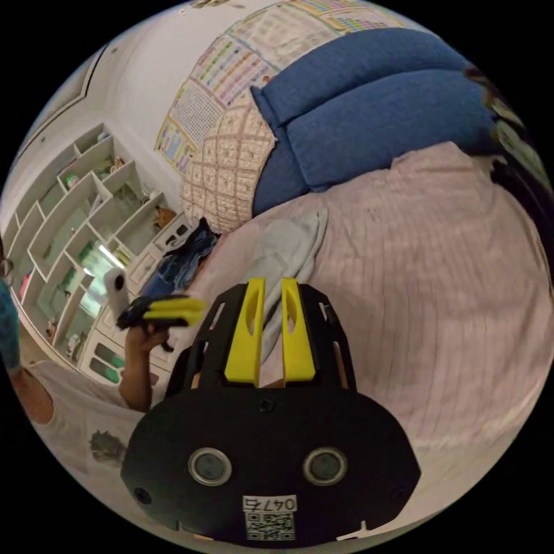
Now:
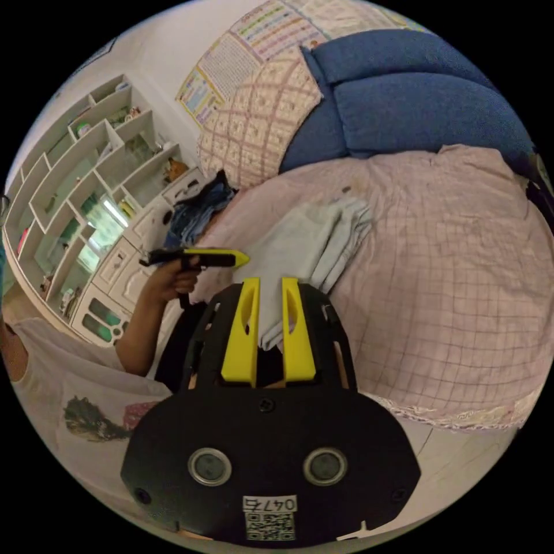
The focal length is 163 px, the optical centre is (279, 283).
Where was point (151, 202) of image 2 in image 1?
[144, 251]
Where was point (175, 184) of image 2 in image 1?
[165, 231]
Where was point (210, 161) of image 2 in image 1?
[192, 209]
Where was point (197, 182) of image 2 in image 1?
[184, 226]
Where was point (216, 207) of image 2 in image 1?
[202, 253]
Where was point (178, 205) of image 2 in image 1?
[167, 255]
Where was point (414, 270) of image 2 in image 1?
[346, 310]
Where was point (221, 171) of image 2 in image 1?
[203, 218]
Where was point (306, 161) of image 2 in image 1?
[274, 203]
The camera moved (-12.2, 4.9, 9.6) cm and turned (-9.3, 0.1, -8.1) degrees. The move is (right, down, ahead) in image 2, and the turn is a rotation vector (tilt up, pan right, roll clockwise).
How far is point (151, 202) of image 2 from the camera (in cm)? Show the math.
In image 1: (144, 251)
Lens distortion: too large to triangulate
Depth ≈ 157.3 cm
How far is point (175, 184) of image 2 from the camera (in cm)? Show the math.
In image 1: (165, 231)
Lens distortion: too large to triangulate
Depth ≈ 176.3 cm
